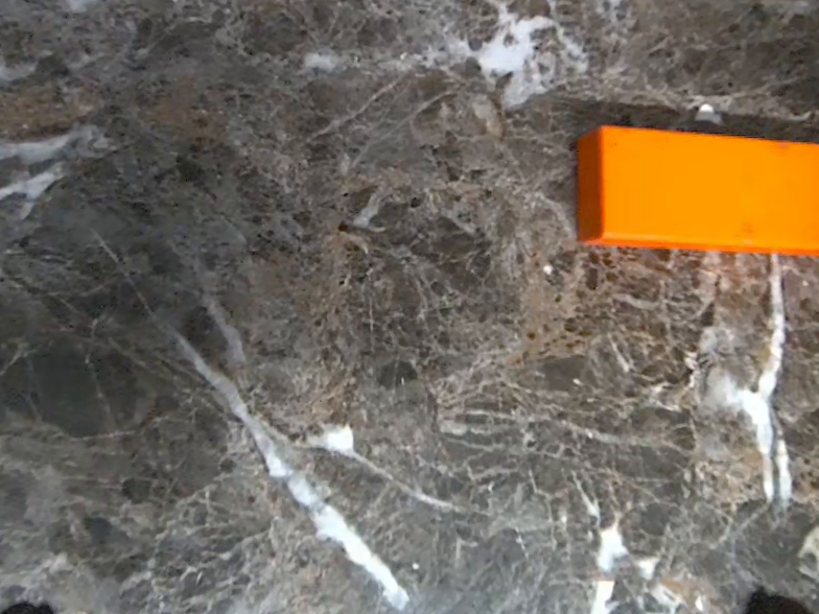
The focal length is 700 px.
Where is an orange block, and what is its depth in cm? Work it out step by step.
Pixel: (674, 190)
Endpoints: (727, 250), (734, 137)
Span in the image = √((734 − 727)² + (250 − 137)²) = 113 px
Physical span ≈ 3.0 cm
Depth = focal length × physical span ÷ span in the image = 700 × 3.0 ÷ 113 = 18.6 cm
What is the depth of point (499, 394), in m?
0.188
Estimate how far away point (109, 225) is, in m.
0.174
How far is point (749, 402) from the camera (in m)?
0.203
